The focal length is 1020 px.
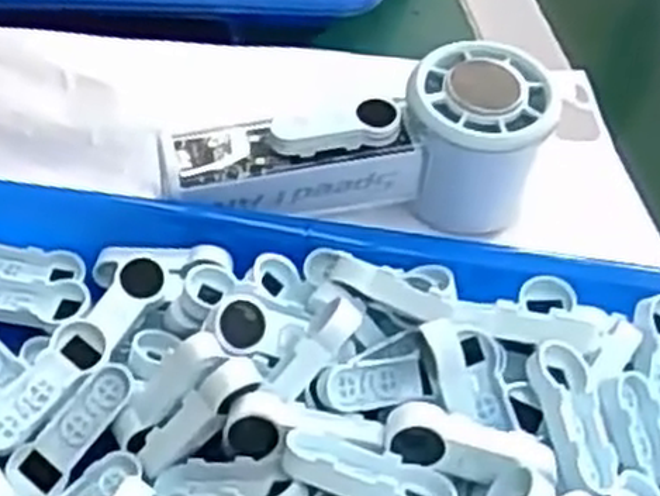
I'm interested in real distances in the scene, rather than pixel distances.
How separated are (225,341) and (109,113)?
0.141 m

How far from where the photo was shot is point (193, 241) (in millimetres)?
375

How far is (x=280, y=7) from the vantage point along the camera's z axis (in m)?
0.465

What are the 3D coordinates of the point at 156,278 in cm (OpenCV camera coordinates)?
(-6.1, 1.1, 35.7)

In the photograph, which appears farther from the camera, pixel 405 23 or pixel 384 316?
pixel 405 23

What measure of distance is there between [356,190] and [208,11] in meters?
0.120

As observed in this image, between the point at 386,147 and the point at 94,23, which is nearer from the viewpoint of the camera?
the point at 386,147

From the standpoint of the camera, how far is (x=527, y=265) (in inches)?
15.09

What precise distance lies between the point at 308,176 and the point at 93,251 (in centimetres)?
8.6

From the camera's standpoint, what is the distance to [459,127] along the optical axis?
388 mm

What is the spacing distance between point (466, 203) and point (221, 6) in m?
0.146

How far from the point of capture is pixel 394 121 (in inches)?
15.48

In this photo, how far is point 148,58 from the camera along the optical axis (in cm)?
43.7

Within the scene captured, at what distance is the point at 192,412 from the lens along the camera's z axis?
1.069 ft

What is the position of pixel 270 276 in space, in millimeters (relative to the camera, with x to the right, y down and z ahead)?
(-22, 10, 372)

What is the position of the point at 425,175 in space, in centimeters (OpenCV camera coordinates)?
(3.7, -2.9, 40.5)

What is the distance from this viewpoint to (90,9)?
444 millimetres

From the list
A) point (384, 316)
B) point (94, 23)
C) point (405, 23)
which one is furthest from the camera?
point (405, 23)

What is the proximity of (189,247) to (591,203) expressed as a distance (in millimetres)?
207

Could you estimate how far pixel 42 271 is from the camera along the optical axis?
37.0cm

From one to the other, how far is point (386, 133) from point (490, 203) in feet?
0.175

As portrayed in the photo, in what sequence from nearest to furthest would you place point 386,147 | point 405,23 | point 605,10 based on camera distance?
point 386,147 → point 405,23 → point 605,10
